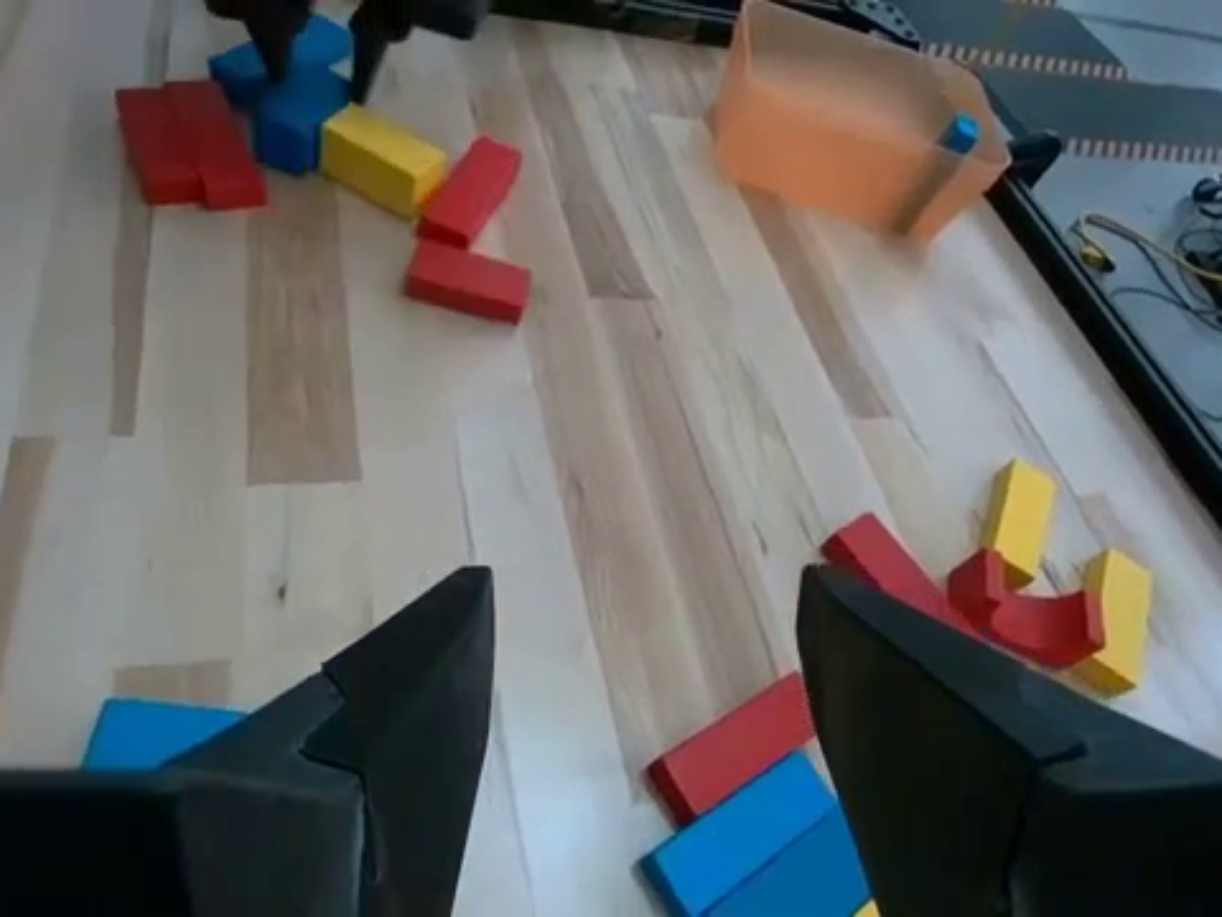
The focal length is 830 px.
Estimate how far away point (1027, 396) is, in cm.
50.9
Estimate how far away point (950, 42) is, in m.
2.913
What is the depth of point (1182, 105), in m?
3.156
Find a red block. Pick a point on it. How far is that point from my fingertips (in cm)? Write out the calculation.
Where the fingertips would meet: at (645, 602), depth ≈ 10.9 cm
Red block: at (724, 755), depth ≈ 30.8 cm
Ahead = object depth − fingertip depth = 30.8 − 10.9 = 19.9 cm
Right of the fingertips ≈ 4.9 cm
Down from the fingertips ≈ 9.1 cm
Total distance = √(ahead² + right² + down²) = √(19.9² + 4.9² + 9.1²) = 22.4 cm
